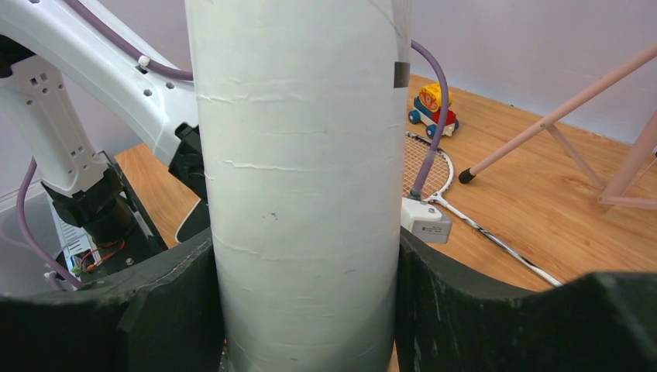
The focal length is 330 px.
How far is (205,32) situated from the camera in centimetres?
7.3

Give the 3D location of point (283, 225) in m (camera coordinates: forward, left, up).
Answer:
(0.078, 0.010, -0.010)

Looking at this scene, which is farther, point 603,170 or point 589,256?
point 603,170

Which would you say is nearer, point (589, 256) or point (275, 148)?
point (275, 148)

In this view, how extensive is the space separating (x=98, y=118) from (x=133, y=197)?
0.24 metres

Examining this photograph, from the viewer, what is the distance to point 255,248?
0.269 feet

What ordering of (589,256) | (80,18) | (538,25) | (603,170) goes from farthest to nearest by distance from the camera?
(538,25) → (603,170) → (589,256) → (80,18)

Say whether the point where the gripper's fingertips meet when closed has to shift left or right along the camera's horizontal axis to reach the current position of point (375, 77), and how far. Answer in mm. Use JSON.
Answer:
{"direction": "right", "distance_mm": 17}

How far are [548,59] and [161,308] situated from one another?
771 mm

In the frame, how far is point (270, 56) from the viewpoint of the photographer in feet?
0.22

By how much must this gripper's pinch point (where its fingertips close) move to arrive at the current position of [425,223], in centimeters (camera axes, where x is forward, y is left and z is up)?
(14.8, -9.6, -1.7)

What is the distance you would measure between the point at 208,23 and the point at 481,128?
2.249 feet

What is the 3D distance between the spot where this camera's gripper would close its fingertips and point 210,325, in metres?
0.06

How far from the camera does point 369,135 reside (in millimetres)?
77

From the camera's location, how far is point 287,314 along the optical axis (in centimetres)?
8.6

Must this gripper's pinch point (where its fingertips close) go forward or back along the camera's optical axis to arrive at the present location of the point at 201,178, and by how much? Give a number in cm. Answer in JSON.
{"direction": "forward", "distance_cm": 11.7}

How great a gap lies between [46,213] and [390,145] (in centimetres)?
79.0

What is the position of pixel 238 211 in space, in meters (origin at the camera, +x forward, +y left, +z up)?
(0.081, 0.021, -0.007)

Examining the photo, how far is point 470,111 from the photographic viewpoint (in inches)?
28.07

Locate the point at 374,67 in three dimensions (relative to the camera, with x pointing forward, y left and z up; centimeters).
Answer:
(7.3, -1.1, 2.6)

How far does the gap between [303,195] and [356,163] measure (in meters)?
0.01

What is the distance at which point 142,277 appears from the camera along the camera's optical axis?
3.15 inches

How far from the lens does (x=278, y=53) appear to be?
0.220ft

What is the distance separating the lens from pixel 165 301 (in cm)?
7.9

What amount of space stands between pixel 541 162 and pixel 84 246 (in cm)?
79.4

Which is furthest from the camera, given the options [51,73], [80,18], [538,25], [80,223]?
[538,25]

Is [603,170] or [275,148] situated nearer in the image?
[275,148]
